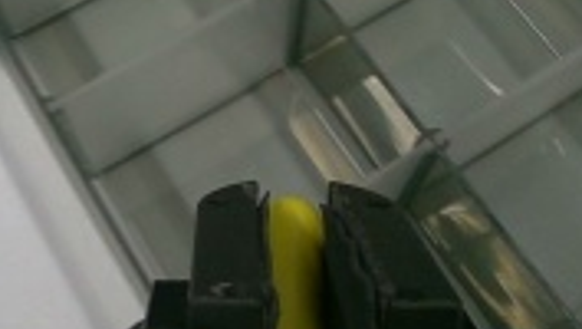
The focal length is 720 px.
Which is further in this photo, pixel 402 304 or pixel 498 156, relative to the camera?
pixel 498 156

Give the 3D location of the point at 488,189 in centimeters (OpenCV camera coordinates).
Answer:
(4.9, 0.6, 18.7)

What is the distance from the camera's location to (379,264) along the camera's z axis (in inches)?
3.03

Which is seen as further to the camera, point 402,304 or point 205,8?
point 205,8

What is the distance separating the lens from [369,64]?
6.09 inches

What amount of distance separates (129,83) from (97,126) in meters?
0.01

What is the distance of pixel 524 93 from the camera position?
6.14 inches

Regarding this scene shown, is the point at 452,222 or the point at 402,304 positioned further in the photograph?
the point at 452,222

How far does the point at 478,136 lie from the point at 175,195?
75 mm

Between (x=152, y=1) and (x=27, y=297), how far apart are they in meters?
0.09

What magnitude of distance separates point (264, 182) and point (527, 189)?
6.7 cm

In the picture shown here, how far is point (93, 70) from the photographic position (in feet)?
0.64

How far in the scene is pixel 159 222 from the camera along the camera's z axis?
18.0 cm

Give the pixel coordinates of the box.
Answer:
(379, 41)

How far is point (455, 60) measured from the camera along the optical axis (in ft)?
0.66

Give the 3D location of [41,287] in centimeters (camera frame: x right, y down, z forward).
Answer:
(-6.2, 3.1, 17.2)

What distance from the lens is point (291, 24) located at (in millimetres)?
177

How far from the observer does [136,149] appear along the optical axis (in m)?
0.18
